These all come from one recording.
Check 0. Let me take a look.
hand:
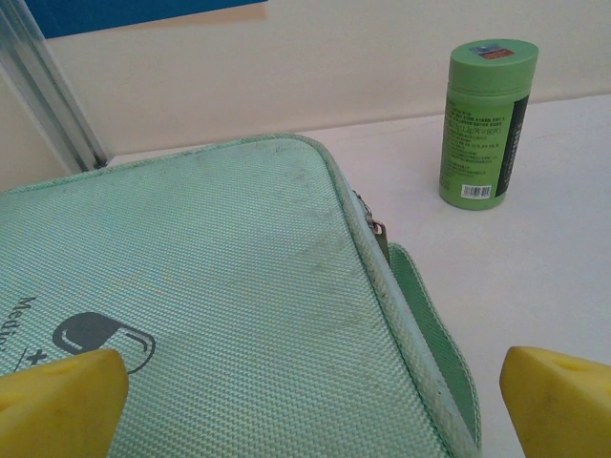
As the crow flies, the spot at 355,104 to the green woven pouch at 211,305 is 362mm.
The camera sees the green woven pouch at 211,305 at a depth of 134mm.
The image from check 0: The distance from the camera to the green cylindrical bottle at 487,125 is 236mm.
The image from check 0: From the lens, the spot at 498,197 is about 274mm away.
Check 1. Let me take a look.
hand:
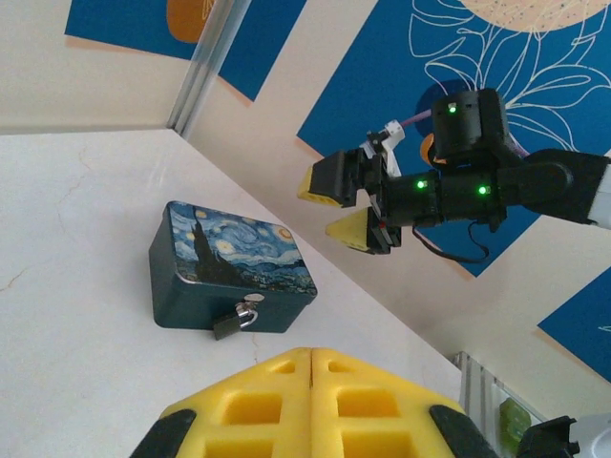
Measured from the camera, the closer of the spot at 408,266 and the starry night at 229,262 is the starry night at 229,262.
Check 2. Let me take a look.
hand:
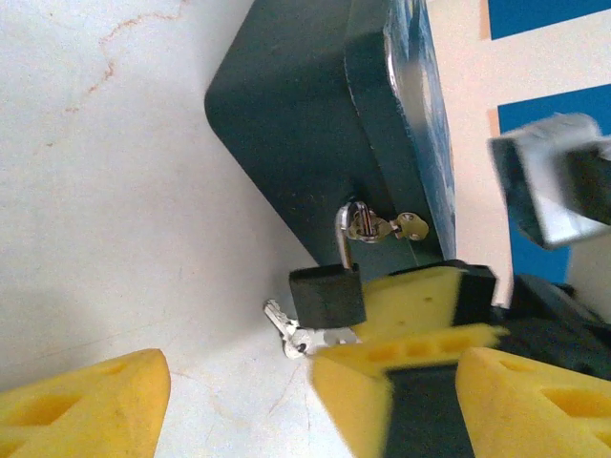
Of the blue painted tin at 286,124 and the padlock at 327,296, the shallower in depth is the blue painted tin.
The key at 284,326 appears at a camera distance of 184mm.
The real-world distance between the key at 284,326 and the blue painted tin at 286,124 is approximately 98mm.
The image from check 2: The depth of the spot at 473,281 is 168mm.
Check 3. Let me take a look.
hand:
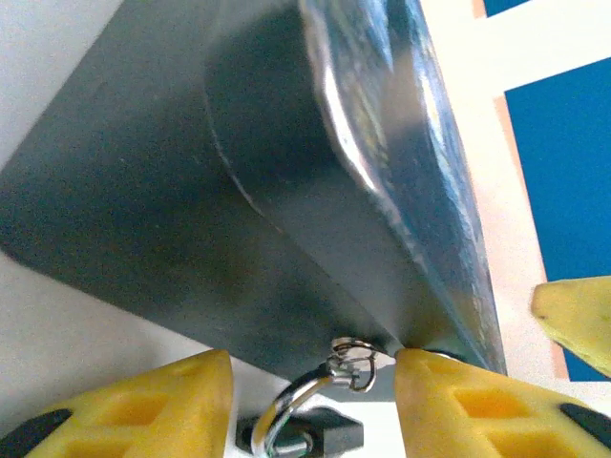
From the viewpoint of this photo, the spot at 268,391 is 137mm away.
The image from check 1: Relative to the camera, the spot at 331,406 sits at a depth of 65mm.
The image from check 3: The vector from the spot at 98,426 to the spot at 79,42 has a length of 93mm.
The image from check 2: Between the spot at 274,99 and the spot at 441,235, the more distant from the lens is the spot at 441,235.
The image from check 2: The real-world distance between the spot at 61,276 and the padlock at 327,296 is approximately 101mm.
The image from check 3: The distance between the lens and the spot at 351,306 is 75mm.
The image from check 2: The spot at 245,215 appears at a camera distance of 167mm.
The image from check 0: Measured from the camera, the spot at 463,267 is 242mm away.
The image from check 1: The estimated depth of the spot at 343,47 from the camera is 653mm.
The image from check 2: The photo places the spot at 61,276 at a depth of 93mm.
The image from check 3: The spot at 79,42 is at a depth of 97mm.
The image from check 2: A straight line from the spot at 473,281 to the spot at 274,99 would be 116mm long.
